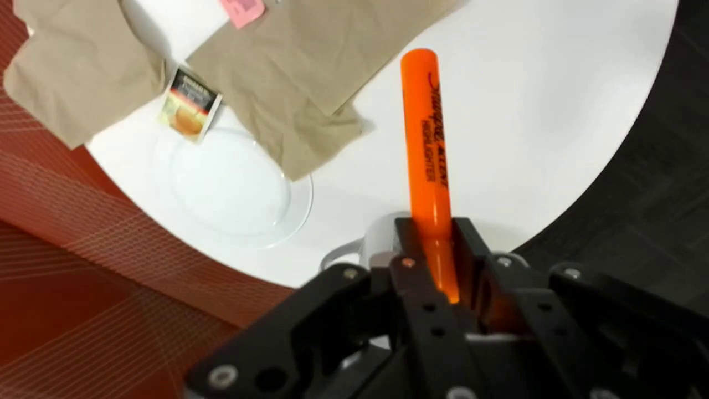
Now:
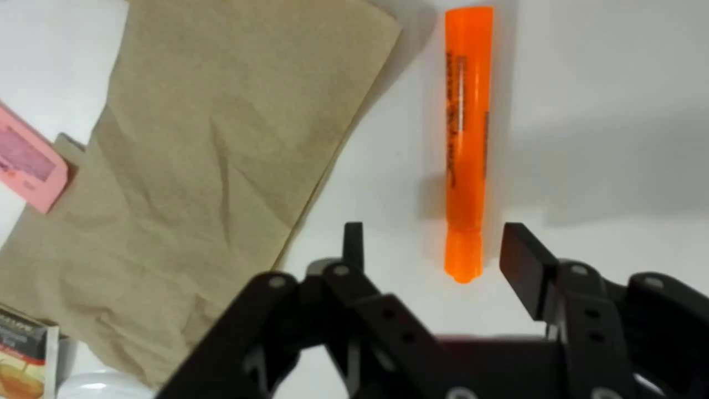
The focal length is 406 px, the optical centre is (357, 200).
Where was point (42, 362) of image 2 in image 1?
[206, 113]
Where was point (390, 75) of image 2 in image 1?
[443, 14]
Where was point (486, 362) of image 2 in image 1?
on the gripper
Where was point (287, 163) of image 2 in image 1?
[380, 42]
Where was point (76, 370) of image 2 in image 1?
[219, 124]
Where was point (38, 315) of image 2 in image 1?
[213, 86]
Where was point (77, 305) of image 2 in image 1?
[237, 86]
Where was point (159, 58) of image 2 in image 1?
out of view
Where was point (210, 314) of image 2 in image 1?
[311, 110]
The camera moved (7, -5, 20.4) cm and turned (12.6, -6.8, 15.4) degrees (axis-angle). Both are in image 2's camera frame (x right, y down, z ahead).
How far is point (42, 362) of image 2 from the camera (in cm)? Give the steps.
Match in image 1: (206, 113)
Lens distortion: small
Corrected for the turn = (206, 113) rotated by (-12.6, 6.8, -15.4) degrees = (255, 239)
Shift in x = 255 − 42 = 213 px
Pixels from centre = 255 − 357 = -102 px
Depth = (focal length × move right − pixels from centre × move ahead) ÷ shift = (406 × 7 − (-102) × 20.4) ÷ 213 = (2842 − (-2080.8)) ÷ 213 = 4922.8 ÷ 213 = 23.1 cm
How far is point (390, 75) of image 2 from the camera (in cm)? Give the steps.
Match in image 1: (443, 14)
Lens distortion: small
Corrected for the turn = (443, 14) rotated by (-12.6, 6.8, -15.4) degrees = (447, 89)
Shift in x = 447 − 390 = 57 px
Pixels from centre = 447 − 357 = 90 px
Depth = (focal length × move right − pixels from centre × move ahead) ÷ shift = (406 × 7 − 90 × 20.4) ÷ 57 = (2842 − 1836) ÷ 57 = 1006 ÷ 57 = 17.6 cm
